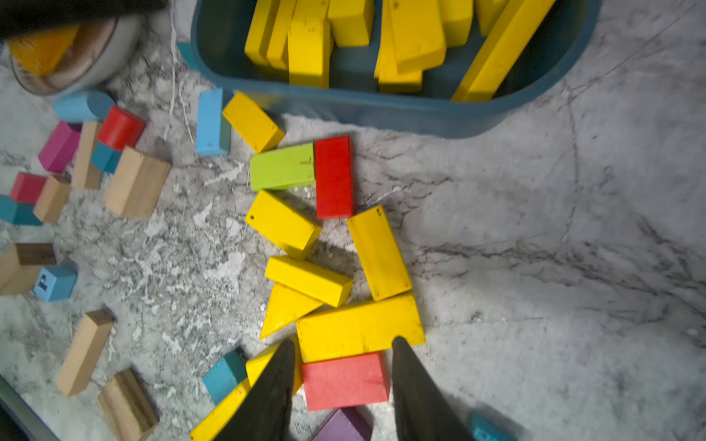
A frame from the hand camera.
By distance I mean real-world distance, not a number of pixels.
the point at <486, 296> distance from the point at <462, 400>: 0.067 m.
the point at <486, 296> depth (from camera): 0.169 m.
lens-to-point at <83, 375> distance: 0.256 m.
the point at <605, 169> to the point at <83, 375> dist: 0.484 m.
measured depth of the point at <605, 169>: 0.159 m.
